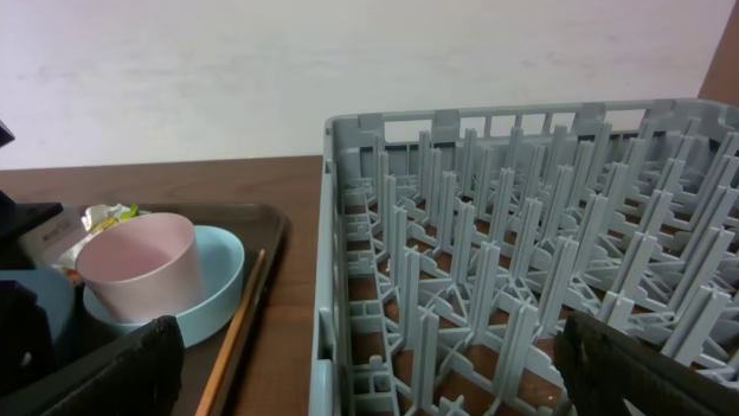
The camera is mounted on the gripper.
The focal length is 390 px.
Say the depth of the surface at [198, 197].
50.5 centimetres
Say the depth of the surface at [201, 200].
49.9 centimetres
Say the depth of the surface at [52, 154].
60.7 centimetres
Say the depth of the surface at [593, 260].
34.5 centimetres
